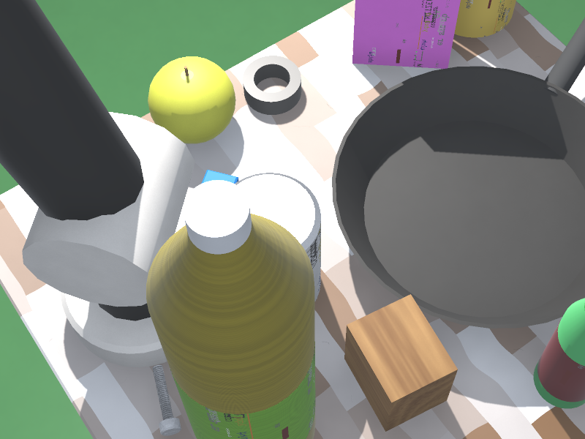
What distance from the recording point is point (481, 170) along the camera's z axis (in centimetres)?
79.5

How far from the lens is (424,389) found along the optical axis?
64.6 centimetres

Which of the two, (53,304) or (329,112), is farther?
(329,112)

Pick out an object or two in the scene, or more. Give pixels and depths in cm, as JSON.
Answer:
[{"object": "pan", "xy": [472, 192], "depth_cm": 78.5}, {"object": "bottle", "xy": [236, 319], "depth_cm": 45.7}]

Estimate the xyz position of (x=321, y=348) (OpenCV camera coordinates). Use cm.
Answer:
(2.2, 9.9, 72.3)

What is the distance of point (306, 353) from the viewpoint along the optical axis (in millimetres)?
521

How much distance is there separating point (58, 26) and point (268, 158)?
4.493ft

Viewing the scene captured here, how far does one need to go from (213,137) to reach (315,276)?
0.169 m

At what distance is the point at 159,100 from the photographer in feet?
2.538

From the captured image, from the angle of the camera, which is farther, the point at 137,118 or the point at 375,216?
the point at 375,216

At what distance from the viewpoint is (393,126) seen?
801 mm

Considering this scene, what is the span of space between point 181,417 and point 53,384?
39.45 inches

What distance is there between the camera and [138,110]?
1.923 metres

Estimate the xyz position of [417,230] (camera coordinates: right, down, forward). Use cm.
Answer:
(10.2, 0.9, 76.8)

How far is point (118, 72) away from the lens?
1.972m

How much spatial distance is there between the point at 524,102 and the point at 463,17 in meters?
0.102

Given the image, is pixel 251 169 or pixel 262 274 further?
pixel 251 169

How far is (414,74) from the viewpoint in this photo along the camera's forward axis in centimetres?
85.3
